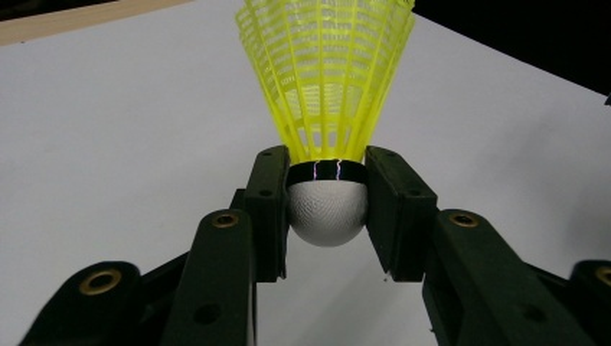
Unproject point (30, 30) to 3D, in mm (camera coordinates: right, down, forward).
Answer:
(-275, -142, 311)

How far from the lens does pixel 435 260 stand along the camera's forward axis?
7.5cm

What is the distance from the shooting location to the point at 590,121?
0.942 ft

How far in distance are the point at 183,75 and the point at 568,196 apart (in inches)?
12.08

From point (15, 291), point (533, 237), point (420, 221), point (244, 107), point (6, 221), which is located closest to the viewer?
point (420, 221)

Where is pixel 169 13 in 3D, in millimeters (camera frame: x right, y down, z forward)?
(-144, -169, 328)

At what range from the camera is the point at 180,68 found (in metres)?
0.265

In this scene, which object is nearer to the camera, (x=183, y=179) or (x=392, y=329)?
(x=392, y=329)

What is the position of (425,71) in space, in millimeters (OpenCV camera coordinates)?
(121, -102, 313)

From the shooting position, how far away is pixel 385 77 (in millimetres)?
95

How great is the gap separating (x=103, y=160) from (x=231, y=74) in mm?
125

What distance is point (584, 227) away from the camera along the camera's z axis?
0.203 metres

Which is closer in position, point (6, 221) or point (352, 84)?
point (352, 84)

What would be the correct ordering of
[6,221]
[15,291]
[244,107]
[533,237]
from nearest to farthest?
[15,291] → [6,221] → [533,237] → [244,107]

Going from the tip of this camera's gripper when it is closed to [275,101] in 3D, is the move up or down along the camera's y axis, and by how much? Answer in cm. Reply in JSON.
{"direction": "up", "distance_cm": 2.3}

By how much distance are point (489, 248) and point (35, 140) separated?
250 millimetres

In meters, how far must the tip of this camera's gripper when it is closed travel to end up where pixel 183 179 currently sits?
0.115

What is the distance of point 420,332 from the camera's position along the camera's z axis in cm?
14.8

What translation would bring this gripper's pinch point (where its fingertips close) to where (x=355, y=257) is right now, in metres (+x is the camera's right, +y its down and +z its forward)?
(0.017, 0.044, 0.058)

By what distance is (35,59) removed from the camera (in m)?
0.250

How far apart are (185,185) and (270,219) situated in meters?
0.127

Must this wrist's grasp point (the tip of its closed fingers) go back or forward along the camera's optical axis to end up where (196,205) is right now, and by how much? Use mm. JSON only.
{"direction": "forward", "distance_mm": 68}

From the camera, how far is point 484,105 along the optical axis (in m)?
0.284

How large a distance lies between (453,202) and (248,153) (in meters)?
0.139

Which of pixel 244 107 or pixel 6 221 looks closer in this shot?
pixel 6 221

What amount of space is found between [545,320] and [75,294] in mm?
76

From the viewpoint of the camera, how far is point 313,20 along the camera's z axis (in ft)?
0.287
